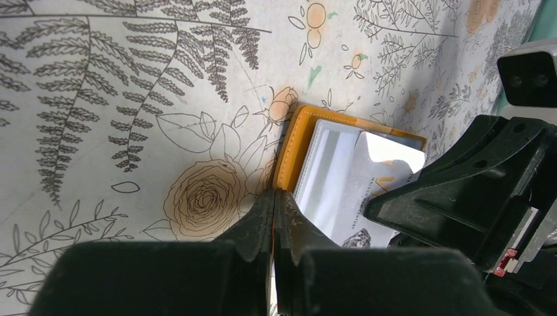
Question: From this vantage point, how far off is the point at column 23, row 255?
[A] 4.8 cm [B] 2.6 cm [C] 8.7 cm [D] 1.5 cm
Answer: C

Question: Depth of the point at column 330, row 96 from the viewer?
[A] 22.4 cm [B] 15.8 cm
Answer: B

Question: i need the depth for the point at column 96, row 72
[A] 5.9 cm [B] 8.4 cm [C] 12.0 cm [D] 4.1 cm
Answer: B

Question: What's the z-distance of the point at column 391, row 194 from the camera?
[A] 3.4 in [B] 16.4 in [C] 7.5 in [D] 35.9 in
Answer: C

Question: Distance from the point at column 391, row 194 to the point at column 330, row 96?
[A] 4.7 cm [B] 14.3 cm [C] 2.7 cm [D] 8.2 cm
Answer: D

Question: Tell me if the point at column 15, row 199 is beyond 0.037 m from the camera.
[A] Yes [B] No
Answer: A

